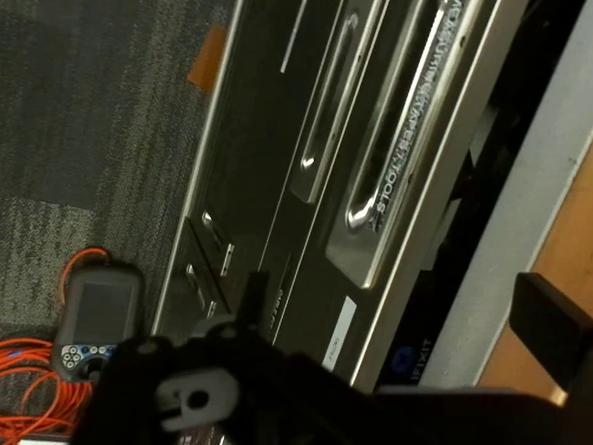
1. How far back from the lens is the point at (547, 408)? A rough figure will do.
90mm.
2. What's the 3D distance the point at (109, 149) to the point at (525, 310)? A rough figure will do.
963mm.
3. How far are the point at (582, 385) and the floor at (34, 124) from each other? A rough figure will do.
1020mm.
